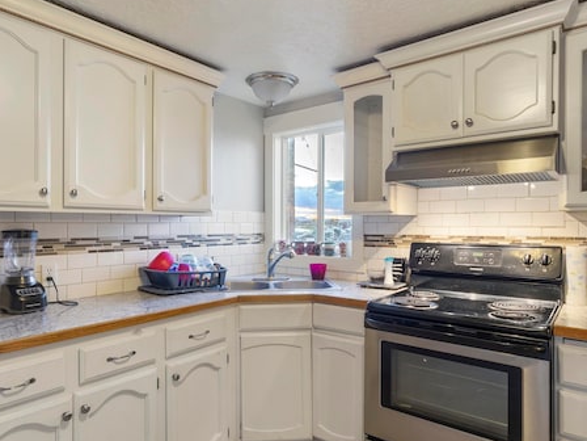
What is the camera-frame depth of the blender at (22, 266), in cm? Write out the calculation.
Edges: (22, 229), (22, 313)
True size across the view ≈ 36.8 cm
Size in pixels = 313 − 229 = 84 px
Focal length ≈ 430 px
Distance = focal length × true size ÷ size in pixels = 430 × 36.8 ÷ 84 = 188.4 cm
